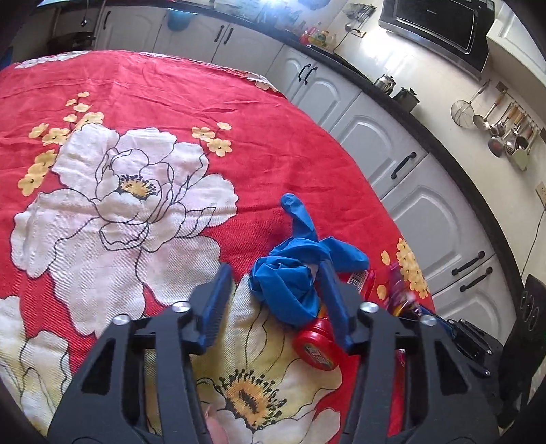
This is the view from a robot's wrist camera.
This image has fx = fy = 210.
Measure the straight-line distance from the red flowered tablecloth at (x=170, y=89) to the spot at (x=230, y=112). 92 millimetres
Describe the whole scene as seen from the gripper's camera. A black gripper reaches over a table covered with a red cloth printed with large white flowers and small yellow ones. A crumpled piece of blue fabric and a red cylindrical object lie near its fingers. Behind the table are white cabinets with a dark countertop and utensils hanging on the wall.
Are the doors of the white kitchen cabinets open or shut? Shut
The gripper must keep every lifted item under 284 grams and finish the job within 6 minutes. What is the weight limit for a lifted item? 284 grams
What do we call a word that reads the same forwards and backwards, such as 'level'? A word that reads the same in both directions is called a palindrome.
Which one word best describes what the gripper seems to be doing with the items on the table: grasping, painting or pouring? Grasping
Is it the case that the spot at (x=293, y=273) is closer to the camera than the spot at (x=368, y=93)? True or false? True
